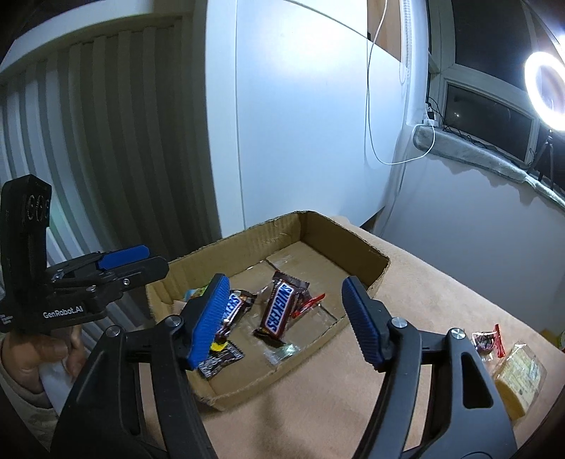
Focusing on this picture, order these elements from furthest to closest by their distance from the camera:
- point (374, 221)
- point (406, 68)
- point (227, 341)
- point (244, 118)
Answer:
point (374, 221) → point (406, 68) → point (244, 118) → point (227, 341)

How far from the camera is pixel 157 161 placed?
29.1cm

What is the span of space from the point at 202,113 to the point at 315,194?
266 millimetres

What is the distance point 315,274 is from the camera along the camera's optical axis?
0.308 m

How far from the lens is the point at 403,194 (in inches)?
27.53

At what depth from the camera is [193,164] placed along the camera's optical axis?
0.273 m

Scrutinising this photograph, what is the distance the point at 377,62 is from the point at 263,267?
1.642ft

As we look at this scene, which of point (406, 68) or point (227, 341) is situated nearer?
point (227, 341)

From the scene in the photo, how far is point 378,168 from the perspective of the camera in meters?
0.578

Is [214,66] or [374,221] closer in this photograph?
[214,66]

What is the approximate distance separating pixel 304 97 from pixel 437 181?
571 mm

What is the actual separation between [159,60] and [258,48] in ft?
0.505

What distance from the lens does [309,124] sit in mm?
314

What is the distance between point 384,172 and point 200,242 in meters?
0.566

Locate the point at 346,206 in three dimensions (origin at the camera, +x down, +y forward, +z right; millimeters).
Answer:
(-42, 527, 157)

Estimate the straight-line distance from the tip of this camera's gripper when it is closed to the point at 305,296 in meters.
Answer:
0.128

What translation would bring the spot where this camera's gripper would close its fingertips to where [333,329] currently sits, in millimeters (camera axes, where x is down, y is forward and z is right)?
(63, 54, 45)

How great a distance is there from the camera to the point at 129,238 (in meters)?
0.306

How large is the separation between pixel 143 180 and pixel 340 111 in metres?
0.360

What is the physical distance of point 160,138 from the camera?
0.277 meters

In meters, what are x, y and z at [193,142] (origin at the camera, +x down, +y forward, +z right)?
(-0.102, 0.244, -0.113)

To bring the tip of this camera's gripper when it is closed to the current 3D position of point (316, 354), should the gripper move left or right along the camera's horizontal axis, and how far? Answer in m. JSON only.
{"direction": "right", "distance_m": 0.036}

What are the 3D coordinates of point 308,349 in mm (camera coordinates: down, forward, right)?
(109, 165, 21)

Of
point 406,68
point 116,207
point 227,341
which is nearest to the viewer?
point 227,341

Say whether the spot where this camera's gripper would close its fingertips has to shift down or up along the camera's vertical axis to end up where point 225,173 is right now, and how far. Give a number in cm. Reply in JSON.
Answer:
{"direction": "up", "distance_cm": 9.4}

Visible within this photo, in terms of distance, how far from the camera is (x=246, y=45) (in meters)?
0.181

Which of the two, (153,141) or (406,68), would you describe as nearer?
(153,141)
